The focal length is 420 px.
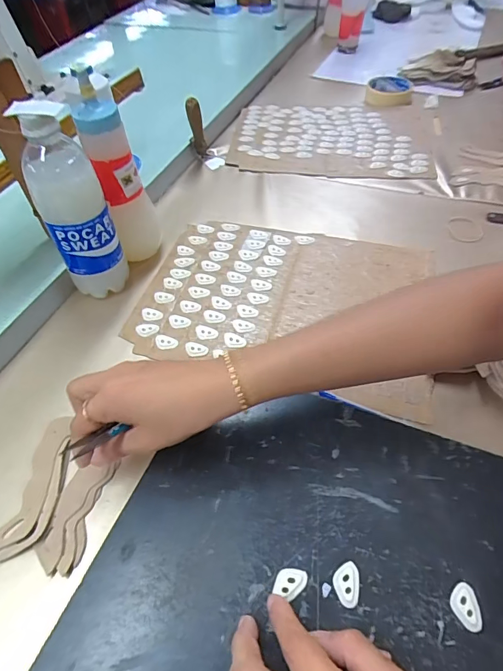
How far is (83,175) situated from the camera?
15.60 inches

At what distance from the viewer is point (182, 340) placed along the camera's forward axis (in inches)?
17.49

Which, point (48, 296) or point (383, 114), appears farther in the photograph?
point (383, 114)

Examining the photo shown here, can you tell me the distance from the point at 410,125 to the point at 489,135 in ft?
0.412

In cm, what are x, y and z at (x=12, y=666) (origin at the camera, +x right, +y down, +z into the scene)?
(-16.1, 22.3, 28.4)

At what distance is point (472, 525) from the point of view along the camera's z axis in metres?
0.303

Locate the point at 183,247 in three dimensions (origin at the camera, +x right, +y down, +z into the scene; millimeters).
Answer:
(-87, -112, 538)

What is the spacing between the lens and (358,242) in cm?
53.5

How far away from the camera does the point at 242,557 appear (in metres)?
0.296

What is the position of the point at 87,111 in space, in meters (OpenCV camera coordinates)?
(-0.159, -0.218, 0.408)

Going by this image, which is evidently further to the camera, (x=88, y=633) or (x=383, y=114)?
(x=383, y=114)

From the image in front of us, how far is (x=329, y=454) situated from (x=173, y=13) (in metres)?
1.225

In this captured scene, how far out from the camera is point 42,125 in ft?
1.163

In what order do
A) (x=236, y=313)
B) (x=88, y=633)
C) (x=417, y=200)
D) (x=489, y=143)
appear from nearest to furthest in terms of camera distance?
1. (x=88, y=633)
2. (x=236, y=313)
3. (x=417, y=200)
4. (x=489, y=143)

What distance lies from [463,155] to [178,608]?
2.323 ft

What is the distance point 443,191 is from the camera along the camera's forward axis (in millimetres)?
605

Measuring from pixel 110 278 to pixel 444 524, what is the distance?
0.403 metres

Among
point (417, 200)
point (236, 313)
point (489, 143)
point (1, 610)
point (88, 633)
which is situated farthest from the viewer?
point (489, 143)

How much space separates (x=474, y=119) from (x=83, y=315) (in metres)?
0.733

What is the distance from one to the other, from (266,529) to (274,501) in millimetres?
21

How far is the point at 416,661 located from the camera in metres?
0.257

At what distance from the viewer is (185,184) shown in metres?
0.639

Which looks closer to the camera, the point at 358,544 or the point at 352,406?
the point at 358,544
